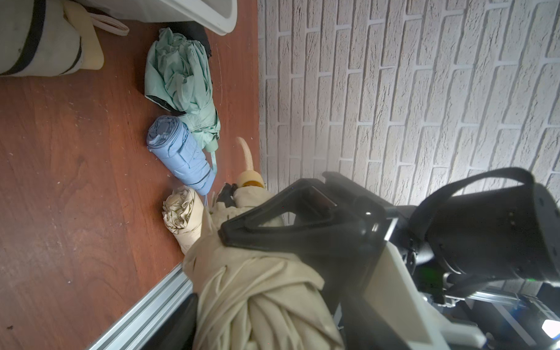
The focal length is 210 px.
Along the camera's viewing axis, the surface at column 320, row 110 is 0.717 m out.
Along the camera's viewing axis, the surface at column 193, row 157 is 0.334 m out.
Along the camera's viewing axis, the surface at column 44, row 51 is 0.163 m out.
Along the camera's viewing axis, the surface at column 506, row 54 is 0.548 m out.
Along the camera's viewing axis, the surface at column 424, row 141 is 0.647 m out.
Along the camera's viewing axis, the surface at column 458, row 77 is 0.586 m out.
